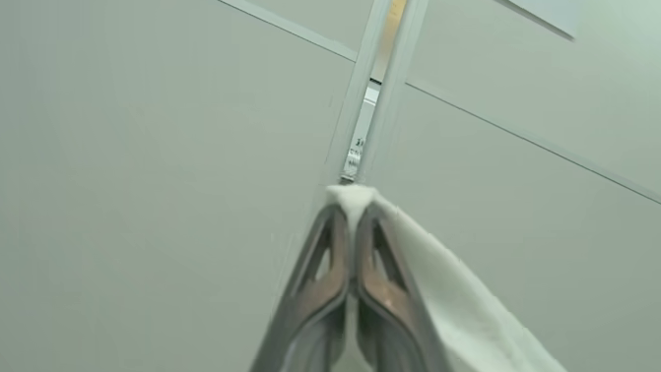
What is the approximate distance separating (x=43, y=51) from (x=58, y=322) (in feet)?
1.16

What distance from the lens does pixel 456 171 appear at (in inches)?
31.89

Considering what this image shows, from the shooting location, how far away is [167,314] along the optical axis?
0.64 m

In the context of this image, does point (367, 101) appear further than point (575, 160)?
No

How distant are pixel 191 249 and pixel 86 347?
177 mm

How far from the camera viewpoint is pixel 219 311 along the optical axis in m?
0.66

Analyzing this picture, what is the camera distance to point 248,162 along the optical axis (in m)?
0.70

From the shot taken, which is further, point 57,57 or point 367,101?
point 367,101

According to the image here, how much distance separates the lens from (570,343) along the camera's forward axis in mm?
836

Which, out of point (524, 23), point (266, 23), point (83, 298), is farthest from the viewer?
point (524, 23)

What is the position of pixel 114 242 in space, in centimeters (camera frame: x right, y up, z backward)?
(-28.3, -7.4, -62.9)

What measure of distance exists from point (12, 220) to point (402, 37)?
626 mm

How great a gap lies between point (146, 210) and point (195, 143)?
11.5cm

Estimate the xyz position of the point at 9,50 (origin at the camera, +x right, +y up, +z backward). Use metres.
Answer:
(-0.416, 0.176, -0.617)

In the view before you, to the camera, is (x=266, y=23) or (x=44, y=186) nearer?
(x=44, y=186)

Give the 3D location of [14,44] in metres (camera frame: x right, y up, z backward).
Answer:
(-0.411, 0.184, -0.620)

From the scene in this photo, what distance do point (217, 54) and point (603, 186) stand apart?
753 mm

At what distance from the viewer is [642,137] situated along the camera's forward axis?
3.186 ft

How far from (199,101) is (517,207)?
1.847ft

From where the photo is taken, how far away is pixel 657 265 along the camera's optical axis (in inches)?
37.04

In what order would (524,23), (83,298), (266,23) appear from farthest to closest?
(524,23) → (266,23) → (83,298)

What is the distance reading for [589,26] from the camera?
37.54 inches

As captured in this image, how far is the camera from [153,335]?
0.63 meters
